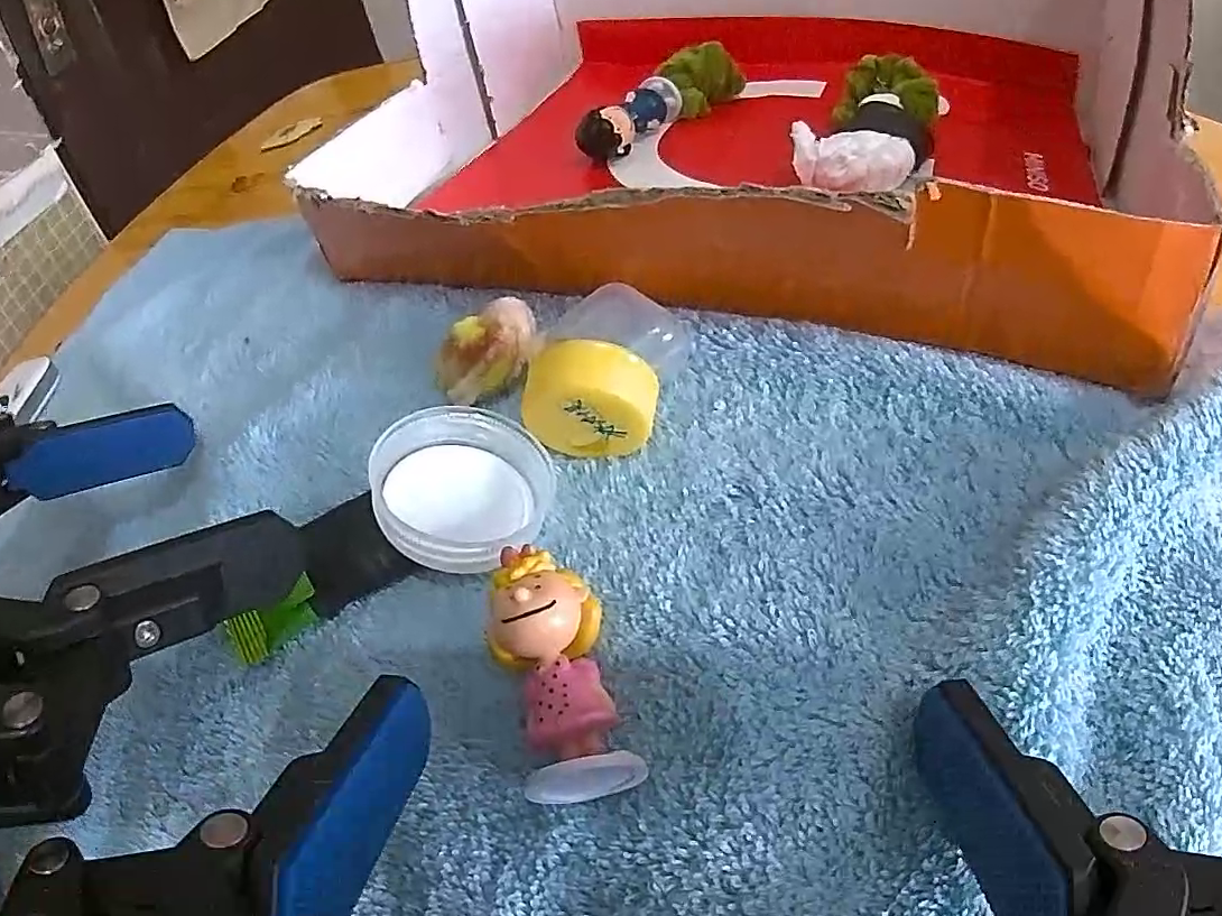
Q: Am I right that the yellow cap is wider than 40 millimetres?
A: no
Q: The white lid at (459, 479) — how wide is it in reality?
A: 40 millimetres
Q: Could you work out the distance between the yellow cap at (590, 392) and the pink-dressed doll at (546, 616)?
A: 47 millimetres
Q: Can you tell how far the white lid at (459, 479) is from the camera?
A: 145 millimetres
